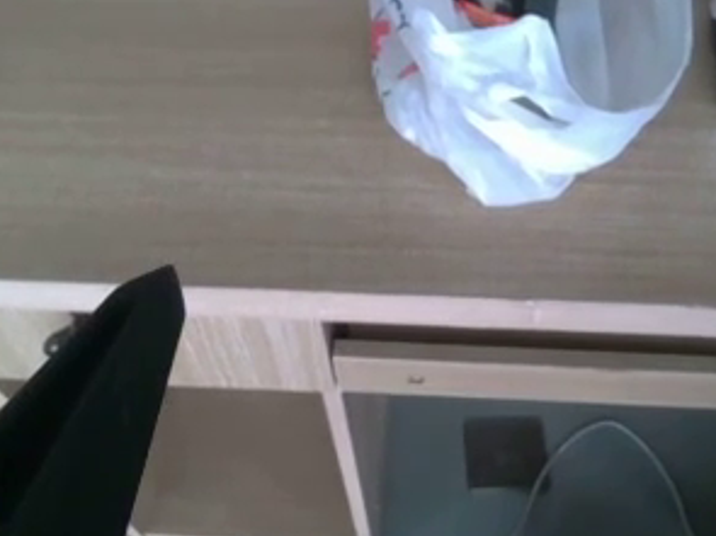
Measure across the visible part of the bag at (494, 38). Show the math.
Real size: about 19.7 cm
Endpoints: (372, 38), (690, 38)
Size in the image = 690 - 372 = 318 px
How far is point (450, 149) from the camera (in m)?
0.444
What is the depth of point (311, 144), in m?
0.498
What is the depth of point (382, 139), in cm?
50.0
